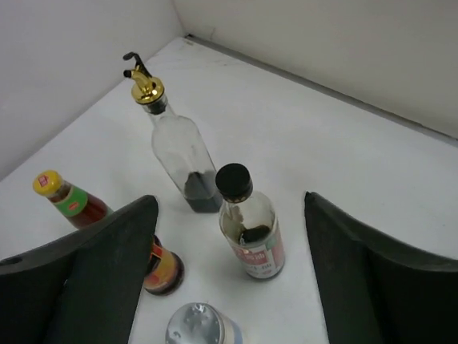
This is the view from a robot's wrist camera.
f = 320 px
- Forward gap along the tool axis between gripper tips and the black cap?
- 0.080 meters.
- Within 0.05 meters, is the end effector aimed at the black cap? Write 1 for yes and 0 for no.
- 0
